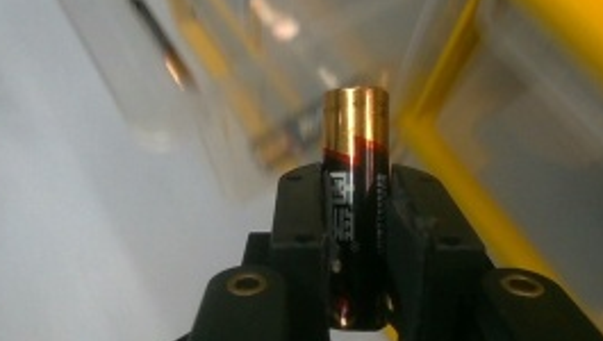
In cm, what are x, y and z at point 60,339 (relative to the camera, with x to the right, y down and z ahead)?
(-17.3, 12.2, 35.3)

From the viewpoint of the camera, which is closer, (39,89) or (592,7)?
(592,7)

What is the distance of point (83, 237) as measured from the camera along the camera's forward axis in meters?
0.383

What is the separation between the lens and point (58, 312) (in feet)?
1.182

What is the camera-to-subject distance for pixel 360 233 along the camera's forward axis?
0.286ft

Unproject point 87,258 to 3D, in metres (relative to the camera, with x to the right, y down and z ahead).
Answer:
(-0.163, 0.067, 0.377)

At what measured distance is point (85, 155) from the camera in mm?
410

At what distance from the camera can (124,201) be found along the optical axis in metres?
0.396

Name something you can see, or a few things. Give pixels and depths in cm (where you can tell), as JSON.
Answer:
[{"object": "battery", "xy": [353, 201], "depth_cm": 8.7}, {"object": "clear drawers", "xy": [281, 35]}]

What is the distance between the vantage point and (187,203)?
0.398 m

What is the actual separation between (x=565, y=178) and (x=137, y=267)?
1.035ft

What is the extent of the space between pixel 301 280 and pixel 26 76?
449mm

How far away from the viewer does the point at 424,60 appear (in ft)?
0.508

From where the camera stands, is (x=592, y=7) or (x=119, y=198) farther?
(x=119, y=198)

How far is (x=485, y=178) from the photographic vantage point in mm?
175

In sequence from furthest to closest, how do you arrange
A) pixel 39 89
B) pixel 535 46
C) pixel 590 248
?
pixel 39 89
pixel 590 248
pixel 535 46

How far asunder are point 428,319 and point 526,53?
0.255 feet

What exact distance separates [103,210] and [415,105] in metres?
0.296
